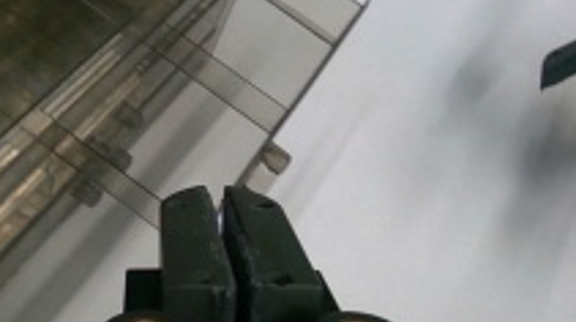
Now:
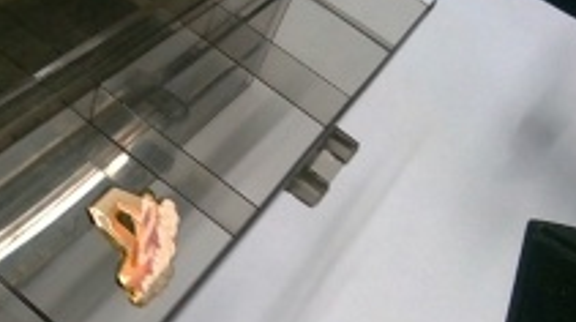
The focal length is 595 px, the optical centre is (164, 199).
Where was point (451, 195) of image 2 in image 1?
[389, 157]
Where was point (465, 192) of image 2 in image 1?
[402, 153]
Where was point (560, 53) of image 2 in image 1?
out of view
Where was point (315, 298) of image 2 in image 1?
hidden
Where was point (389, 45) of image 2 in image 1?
[331, 38]
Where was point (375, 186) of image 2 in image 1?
[319, 155]
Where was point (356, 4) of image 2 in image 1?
[295, 0]
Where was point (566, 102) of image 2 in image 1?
[502, 52]
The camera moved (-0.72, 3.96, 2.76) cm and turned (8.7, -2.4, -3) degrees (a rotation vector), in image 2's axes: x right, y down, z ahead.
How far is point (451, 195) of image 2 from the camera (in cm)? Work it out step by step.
Same point in image 1: (389, 157)
Lens distortion: small
Corrected for the turn = (389, 157) rotated by (-8.7, 2.4, 3) degrees = (418, 260)
Disparity in y = 260 − 195 = 65 px
Pixels from centre = 260 − 199 = 61 px
Depth = (focal length × move down − pixels from centre × move ahead) / disparity = (595 × 3.96 − 61 × 2.76) / 65 = (2356.2 − 168.36) / 65 = 2187.84 / 65 = 33.7 cm
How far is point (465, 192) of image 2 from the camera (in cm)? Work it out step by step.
Same point in image 1: (402, 153)
Lens distortion: small
Corrected for the turn = (402, 153) rotated by (-8.7, 2.4, 3) degrees = (432, 257)
Disparity in y = 257 − 192 = 65 px
Pixels from centre = 257 − 199 = 58 px
Depth = (focal length × move down − pixels from centre × move ahead) / disparity = (595 × 3.96 − 58 × 2.76) / 65 = (2356.2 − 160.08) / 65 = 2196.12 / 65 = 33.8 cm
